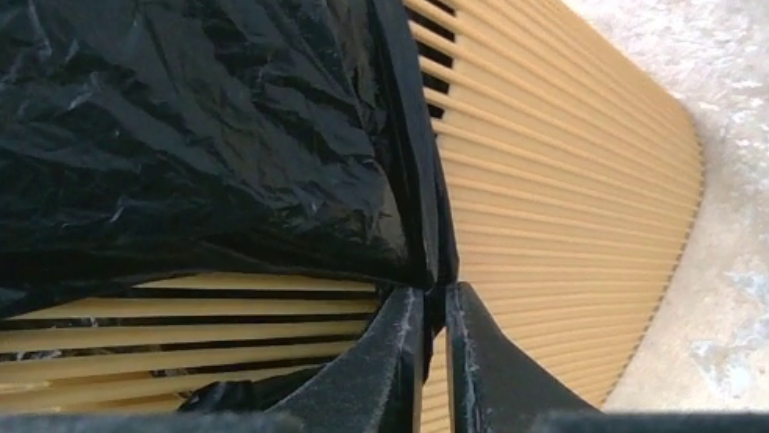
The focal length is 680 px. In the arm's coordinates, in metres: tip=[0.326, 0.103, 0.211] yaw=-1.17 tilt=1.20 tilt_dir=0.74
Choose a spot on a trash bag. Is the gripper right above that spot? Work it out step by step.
Trash bag: at (114, 107)
Spot straight below the gripper: (730, 370)
Gap right in the picture ~ -0.002 m
Gap up in the picture ~ 0.031 m
Picture right, in the arm's axes = (cos(yaw), sin(yaw)) = (cos(-1.17), sin(-1.17)) = (0.390, -0.921)
Picture up, in the arm's axes = (-sin(yaw), cos(yaw)) = (0.921, 0.390)
Move = gap right * picture right + gap up * picture up = -0.002 * (0.390, -0.921) + 0.031 * (0.921, 0.390) = (0.028, 0.014) m
Goal = tip + move = (0.326, 0.103) + (0.028, 0.014) = (0.354, 0.117) m
Length of the move = sqrt(0.028**2 + 0.014**2) = 0.031 m
Lined up (within 0.02 m)? 0.031 >= 0.02, so no
